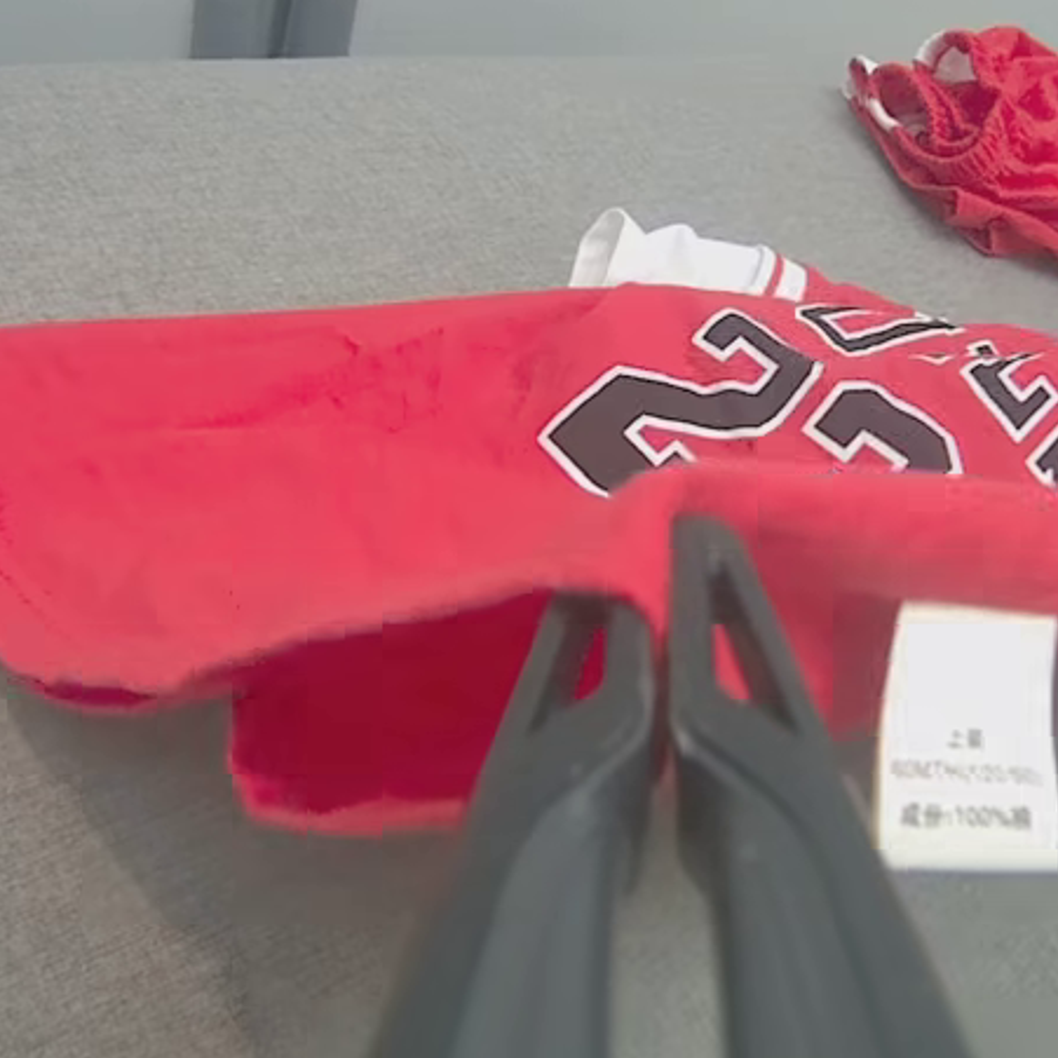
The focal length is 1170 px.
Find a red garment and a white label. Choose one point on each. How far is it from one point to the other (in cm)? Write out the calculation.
Red garment: at (1052, 163), depth ≈ 57.2 cm
White label: at (970, 754), depth ≈ 13.5 cm
Offset in the image plane ≈ 21.5 cm
Depth offset = 57.2 − 13.5 = 43.7 cm
Total distance = √(offset in the image plane² + depth offset²) = √(21.5² + 43.7²) = 48.7 cm
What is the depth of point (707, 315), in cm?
35.0
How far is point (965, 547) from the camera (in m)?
0.14
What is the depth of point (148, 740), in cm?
26.3
